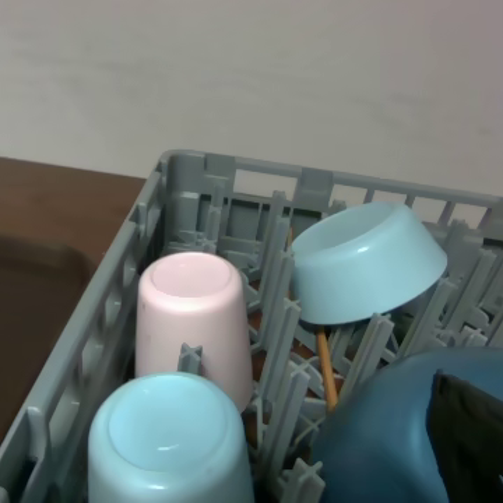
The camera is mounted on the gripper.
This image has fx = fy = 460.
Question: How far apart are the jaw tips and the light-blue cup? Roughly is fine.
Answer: Approximately 0.07 m

